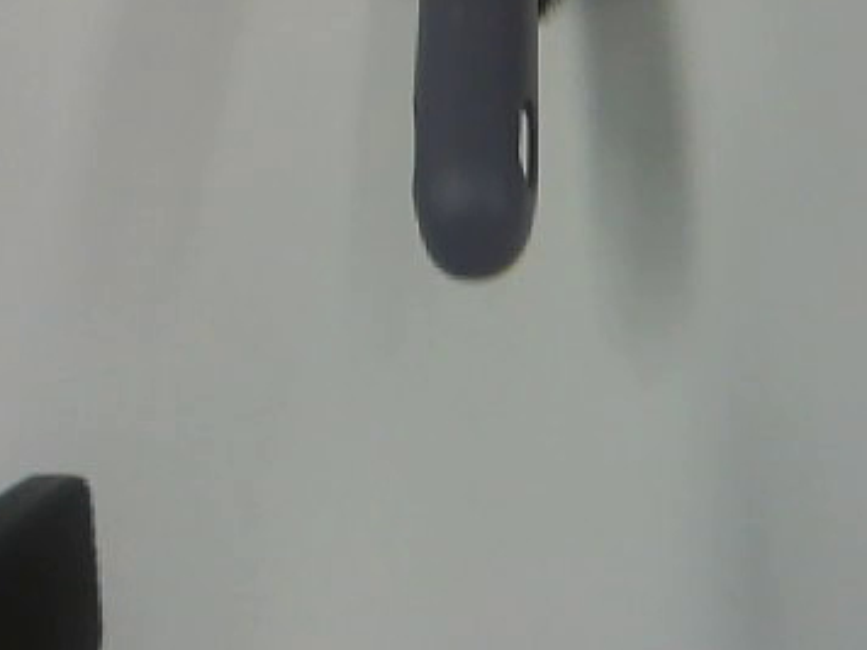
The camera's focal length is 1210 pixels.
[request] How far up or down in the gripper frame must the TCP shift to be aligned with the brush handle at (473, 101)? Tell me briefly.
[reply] I'd say 6mm up.
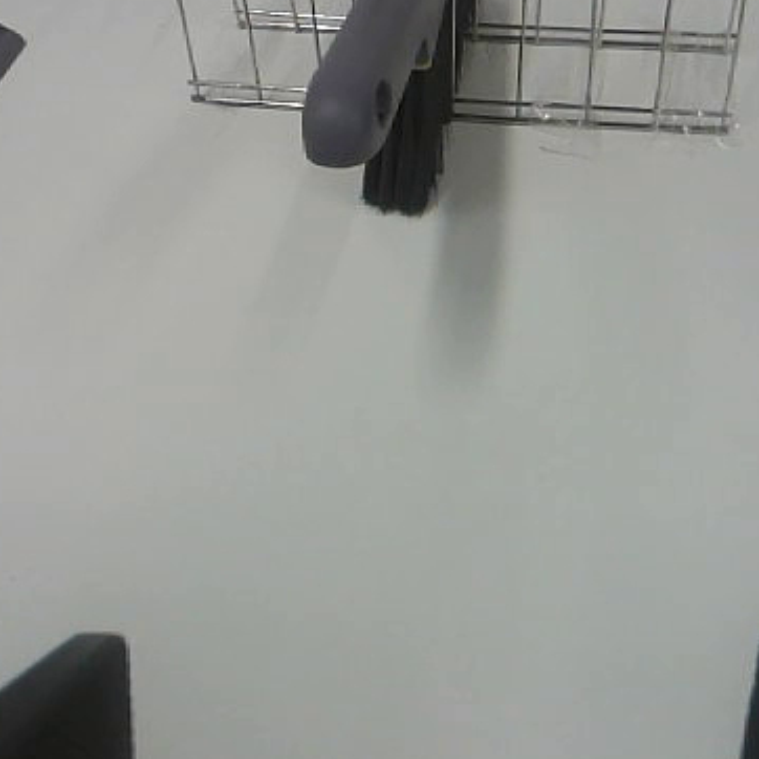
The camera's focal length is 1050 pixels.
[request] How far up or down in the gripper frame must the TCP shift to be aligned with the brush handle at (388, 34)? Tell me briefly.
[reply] I'd say 71mm up.
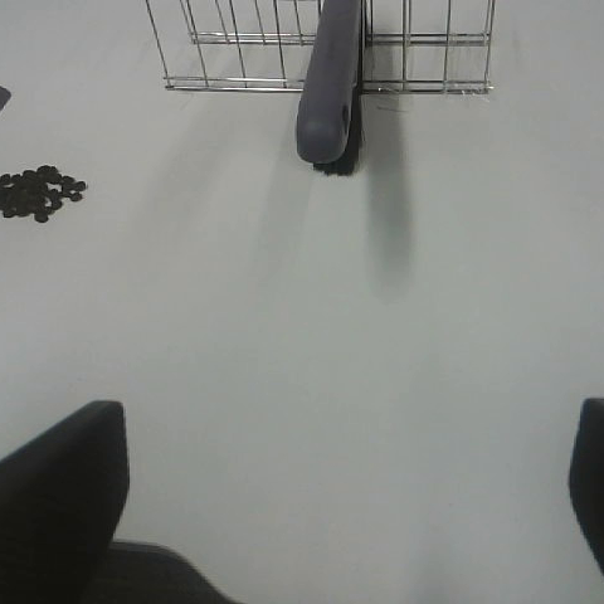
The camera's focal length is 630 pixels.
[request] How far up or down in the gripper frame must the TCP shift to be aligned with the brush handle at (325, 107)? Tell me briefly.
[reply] I'd say 38mm up.
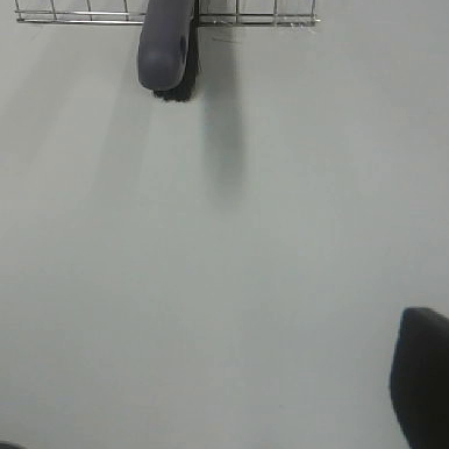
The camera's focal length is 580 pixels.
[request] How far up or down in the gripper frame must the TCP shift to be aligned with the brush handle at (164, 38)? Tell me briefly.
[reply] I'd say 38mm up.
